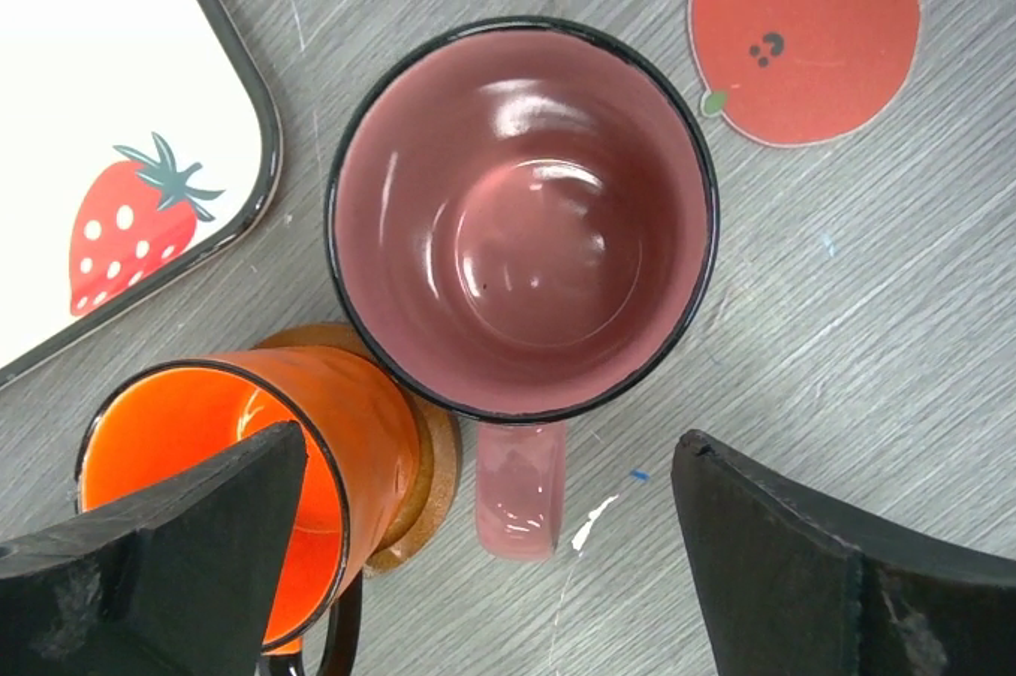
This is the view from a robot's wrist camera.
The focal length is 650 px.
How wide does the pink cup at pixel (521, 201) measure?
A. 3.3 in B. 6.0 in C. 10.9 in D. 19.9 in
A.
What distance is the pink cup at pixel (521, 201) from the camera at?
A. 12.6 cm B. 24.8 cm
B.
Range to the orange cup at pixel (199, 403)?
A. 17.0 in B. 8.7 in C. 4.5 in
B.
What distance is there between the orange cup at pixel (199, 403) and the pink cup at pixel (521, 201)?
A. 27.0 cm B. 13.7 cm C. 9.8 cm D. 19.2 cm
B.
